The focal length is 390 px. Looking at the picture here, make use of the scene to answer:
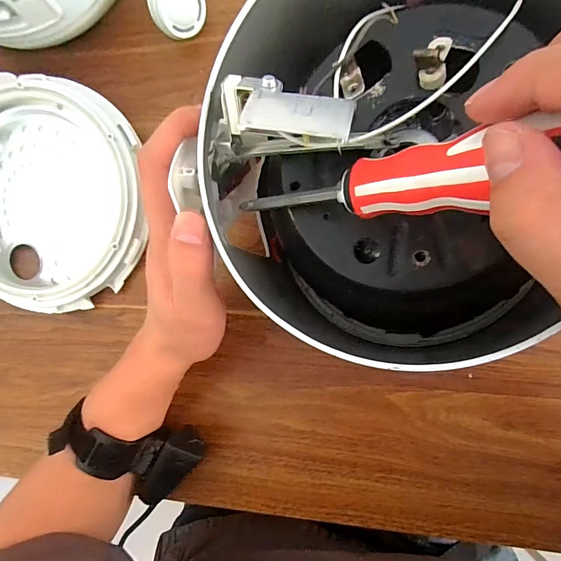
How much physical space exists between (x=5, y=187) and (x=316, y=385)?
1.123ft

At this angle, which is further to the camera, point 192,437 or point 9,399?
point 9,399

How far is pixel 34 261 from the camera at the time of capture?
383 millimetres

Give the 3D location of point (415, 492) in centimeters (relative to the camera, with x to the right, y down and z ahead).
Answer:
(11.1, 17.5, 28.9)

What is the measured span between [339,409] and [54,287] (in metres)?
0.278

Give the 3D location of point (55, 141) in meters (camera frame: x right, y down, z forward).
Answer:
(-0.201, -0.119, 0.379)

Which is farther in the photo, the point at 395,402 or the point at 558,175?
the point at 395,402

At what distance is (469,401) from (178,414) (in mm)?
247

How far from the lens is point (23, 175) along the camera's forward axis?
382mm

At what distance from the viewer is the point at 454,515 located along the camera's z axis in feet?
0.924

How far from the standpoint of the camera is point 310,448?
1.016ft

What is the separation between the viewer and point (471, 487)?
28.3cm

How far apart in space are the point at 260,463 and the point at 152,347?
14.5 centimetres

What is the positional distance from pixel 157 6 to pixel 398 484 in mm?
434

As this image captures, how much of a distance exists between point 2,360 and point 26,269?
0.094m

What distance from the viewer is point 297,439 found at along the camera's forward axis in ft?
1.027

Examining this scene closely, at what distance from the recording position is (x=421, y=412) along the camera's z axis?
29.7cm

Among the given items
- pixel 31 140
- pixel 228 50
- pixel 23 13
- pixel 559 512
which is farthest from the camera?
pixel 31 140

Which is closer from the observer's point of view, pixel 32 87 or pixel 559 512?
pixel 559 512

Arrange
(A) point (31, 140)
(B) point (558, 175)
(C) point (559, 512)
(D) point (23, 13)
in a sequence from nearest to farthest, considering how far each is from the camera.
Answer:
(B) point (558, 175) → (C) point (559, 512) → (D) point (23, 13) → (A) point (31, 140)

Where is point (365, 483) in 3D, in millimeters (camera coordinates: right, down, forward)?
(71, 171, 298)

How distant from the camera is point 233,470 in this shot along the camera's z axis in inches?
12.60

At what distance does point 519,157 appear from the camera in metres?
0.116
